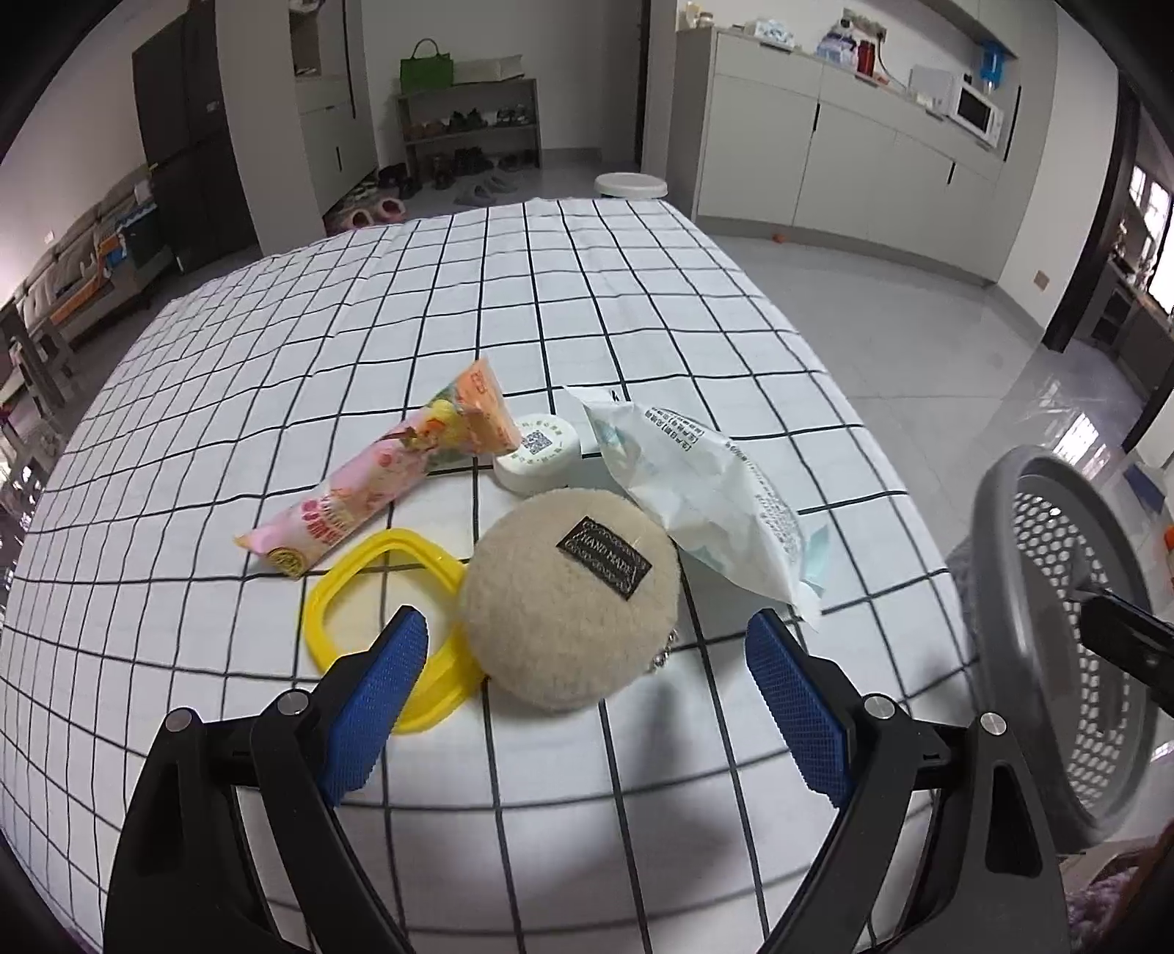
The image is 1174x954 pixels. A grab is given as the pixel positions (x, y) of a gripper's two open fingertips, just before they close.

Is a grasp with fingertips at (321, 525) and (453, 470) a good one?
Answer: No

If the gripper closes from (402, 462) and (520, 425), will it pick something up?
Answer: No

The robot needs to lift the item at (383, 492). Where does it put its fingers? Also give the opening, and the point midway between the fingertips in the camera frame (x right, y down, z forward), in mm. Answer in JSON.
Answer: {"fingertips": [[351, 454], [448, 529]], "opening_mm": 66, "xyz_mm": [-79, -1, 173]}

